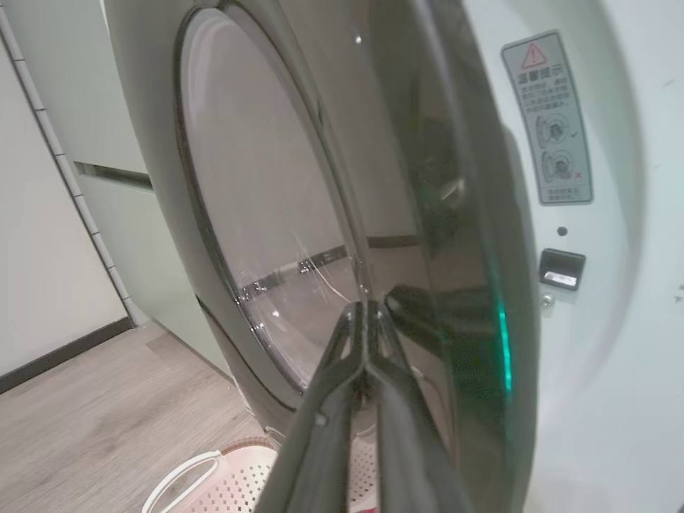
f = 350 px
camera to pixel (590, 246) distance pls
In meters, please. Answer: The depth is 0.194 m.
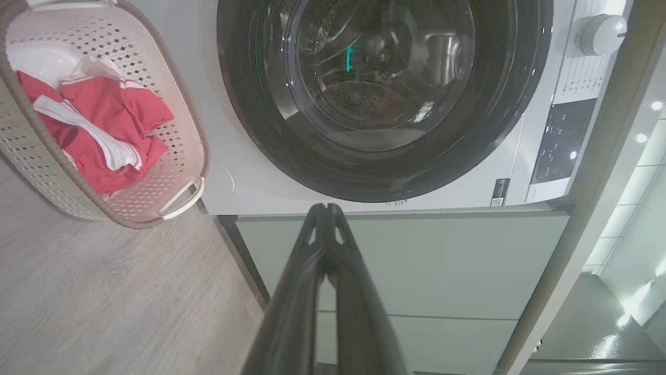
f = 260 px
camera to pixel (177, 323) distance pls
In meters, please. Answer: The depth is 0.615 m.
